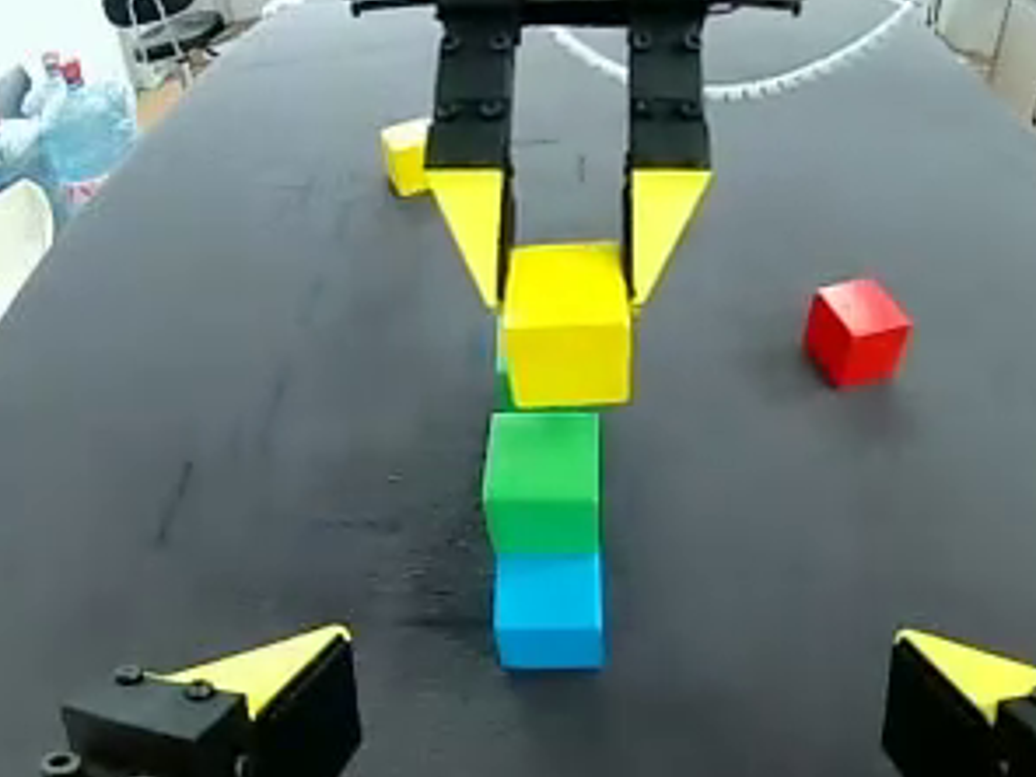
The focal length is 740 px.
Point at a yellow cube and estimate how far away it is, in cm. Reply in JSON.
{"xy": [565, 320], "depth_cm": 17.8}
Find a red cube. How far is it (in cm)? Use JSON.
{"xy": [852, 337], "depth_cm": 28.0}
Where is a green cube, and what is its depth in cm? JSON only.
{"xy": [540, 460], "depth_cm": 19.9}
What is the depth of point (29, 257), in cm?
96.8
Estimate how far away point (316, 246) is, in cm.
36.2
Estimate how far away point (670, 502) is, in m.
0.260
